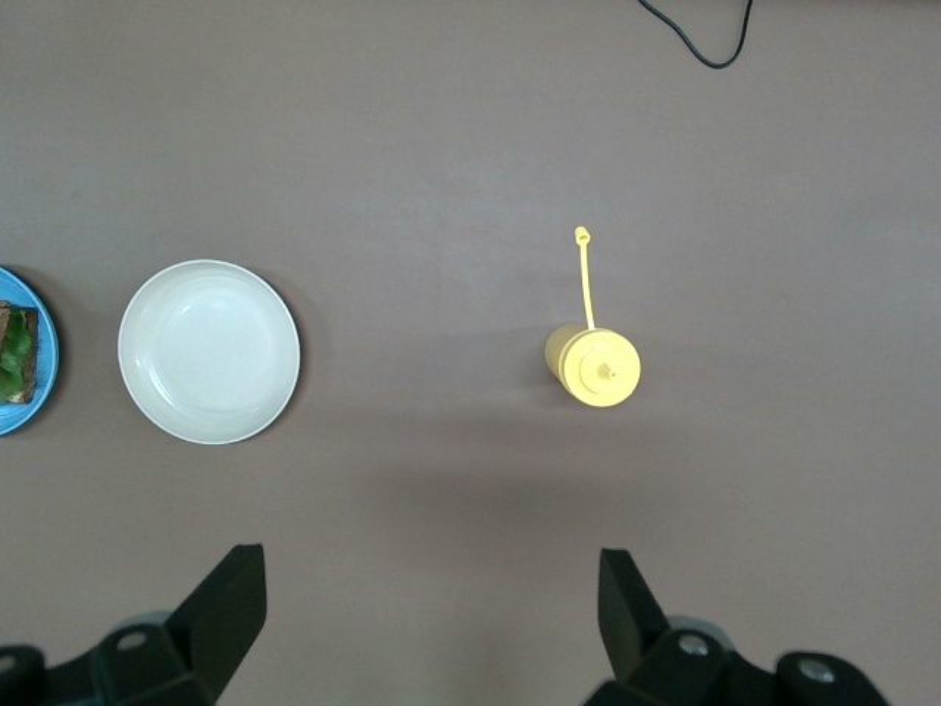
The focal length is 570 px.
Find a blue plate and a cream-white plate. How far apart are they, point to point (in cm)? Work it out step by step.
Blue plate: pixel (15, 290), depth ≈ 61.5 cm
Cream-white plate: pixel (208, 339), depth ≈ 62.2 cm
Offset across the image ≈ 21.5 cm
Depth offset = 62.2 - 61.5 = 0.7 cm
Total distance = √(offset across the image² + depth offset²) = √(21.5² + 0.7²) = 21.5 cm
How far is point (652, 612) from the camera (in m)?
0.116
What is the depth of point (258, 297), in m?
0.611
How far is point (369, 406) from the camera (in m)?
0.630
